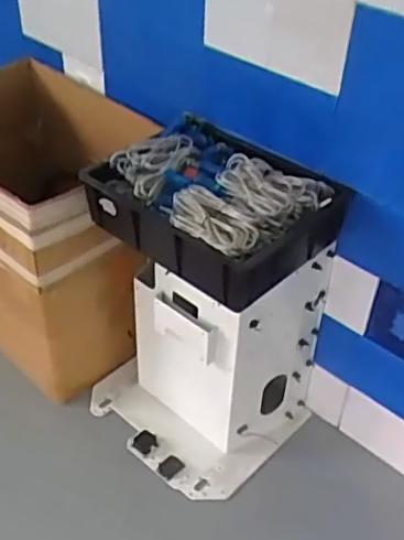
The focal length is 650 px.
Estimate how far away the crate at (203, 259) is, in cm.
113.8
